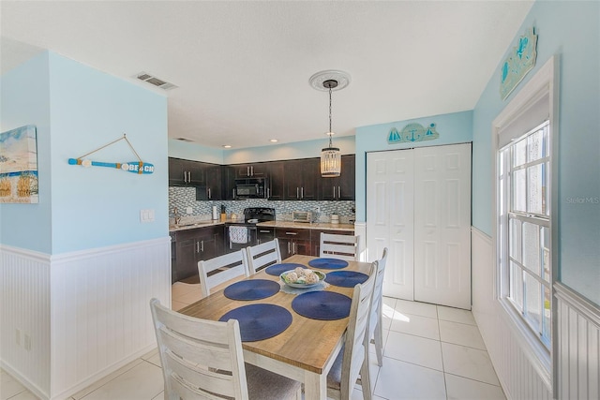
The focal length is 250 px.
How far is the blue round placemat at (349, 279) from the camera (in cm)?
187.4
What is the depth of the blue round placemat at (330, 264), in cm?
227.1
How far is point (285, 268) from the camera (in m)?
2.116
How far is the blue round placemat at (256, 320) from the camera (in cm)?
127.1
